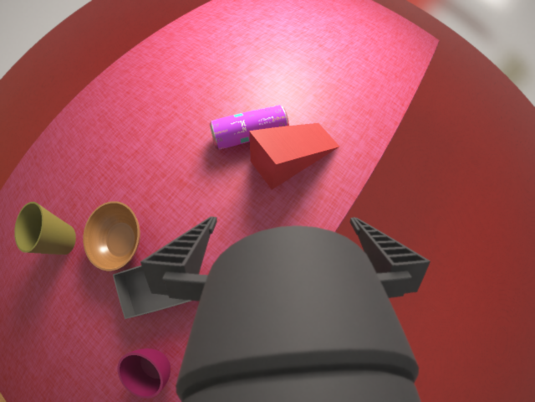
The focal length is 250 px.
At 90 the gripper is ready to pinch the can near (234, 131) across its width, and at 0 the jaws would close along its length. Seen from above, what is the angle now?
roughly 18 deg
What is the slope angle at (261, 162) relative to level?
roughly 90 deg
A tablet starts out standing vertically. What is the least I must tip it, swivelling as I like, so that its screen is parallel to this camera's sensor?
roughly 71 deg
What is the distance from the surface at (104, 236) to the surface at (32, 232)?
roughly 15.4 cm
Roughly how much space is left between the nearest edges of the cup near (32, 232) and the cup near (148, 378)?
roughly 21.3 cm
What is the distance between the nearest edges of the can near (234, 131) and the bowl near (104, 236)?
roughly 17.4 cm
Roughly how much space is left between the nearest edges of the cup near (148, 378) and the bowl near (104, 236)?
roughly 12.6 cm
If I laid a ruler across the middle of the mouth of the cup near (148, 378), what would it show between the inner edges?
roughly 6.6 cm
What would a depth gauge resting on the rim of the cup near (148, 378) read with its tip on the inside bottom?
roughly 5.9 cm
